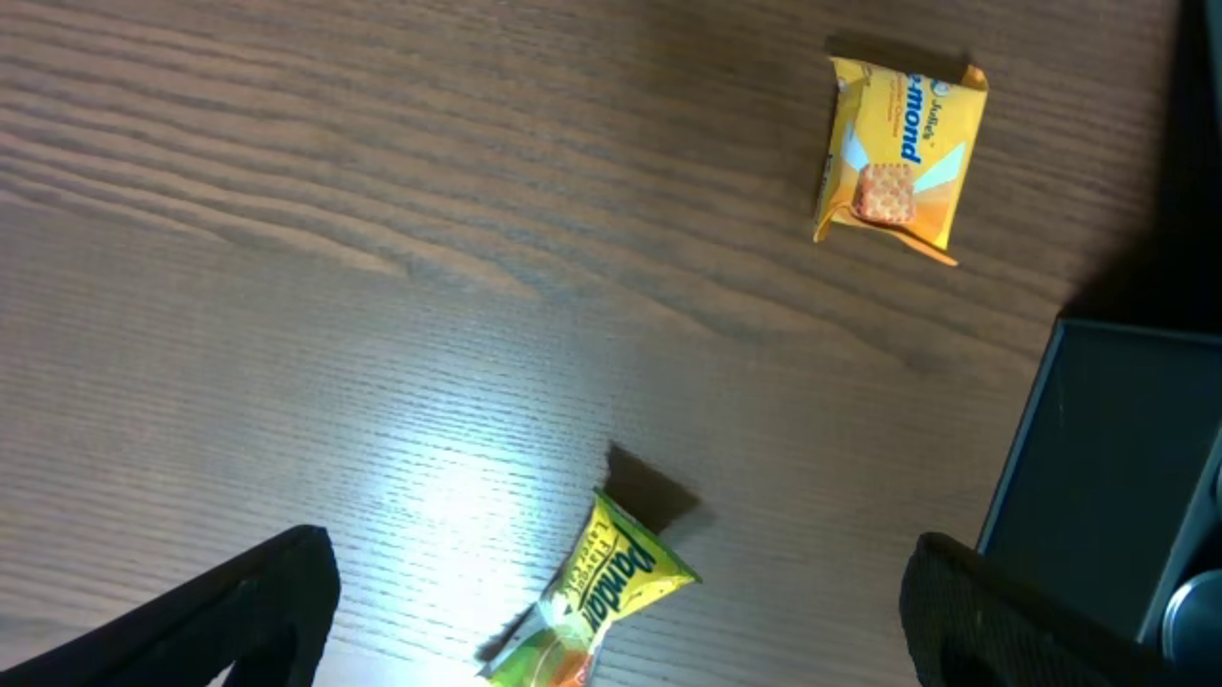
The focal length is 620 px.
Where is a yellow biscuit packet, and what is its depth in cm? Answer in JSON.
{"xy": [909, 115], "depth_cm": 23.0}
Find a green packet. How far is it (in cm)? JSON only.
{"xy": [621, 571], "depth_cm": 24.8}
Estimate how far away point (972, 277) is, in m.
0.267
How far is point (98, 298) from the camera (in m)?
0.262
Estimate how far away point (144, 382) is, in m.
0.268
